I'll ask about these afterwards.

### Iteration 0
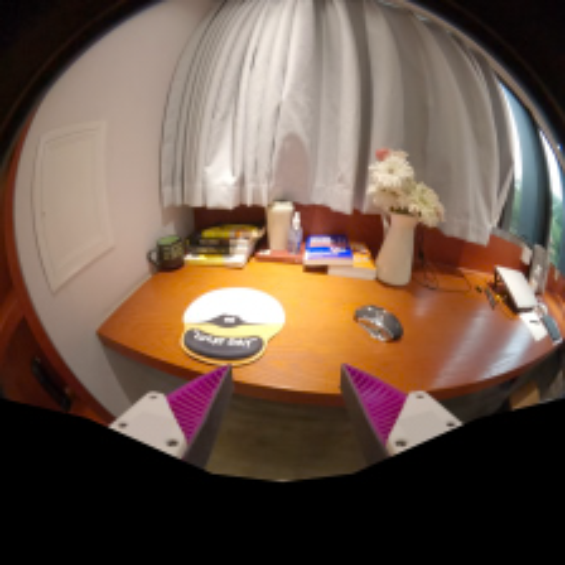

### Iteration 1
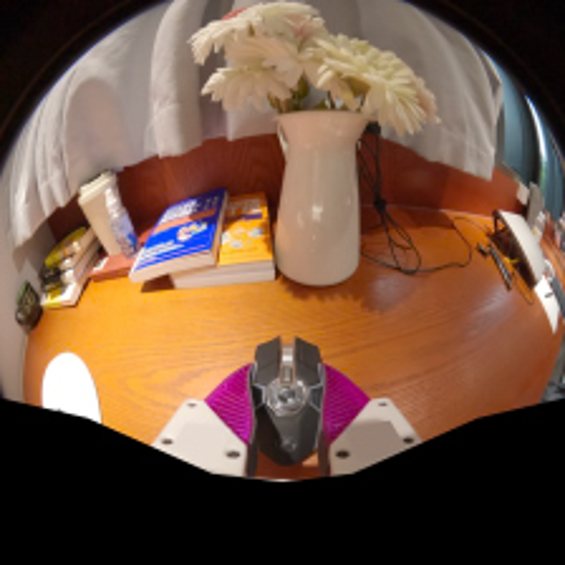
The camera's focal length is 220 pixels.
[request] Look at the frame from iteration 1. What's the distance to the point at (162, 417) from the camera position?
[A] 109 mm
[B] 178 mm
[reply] [B] 178 mm
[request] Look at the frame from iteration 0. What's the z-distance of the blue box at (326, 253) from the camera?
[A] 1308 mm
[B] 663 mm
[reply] [B] 663 mm
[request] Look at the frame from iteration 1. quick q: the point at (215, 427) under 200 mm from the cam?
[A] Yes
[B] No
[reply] [A] Yes
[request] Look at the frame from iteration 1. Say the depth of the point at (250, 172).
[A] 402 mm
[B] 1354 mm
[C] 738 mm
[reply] [A] 402 mm
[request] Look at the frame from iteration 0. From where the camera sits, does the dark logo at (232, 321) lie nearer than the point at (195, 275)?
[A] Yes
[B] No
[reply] [A] Yes
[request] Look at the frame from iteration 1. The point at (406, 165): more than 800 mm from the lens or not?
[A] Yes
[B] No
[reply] [B] No
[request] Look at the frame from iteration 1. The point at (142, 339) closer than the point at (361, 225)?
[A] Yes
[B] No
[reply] [A] Yes
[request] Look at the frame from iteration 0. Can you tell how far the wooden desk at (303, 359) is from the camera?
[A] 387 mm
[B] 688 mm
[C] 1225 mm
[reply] [A] 387 mm
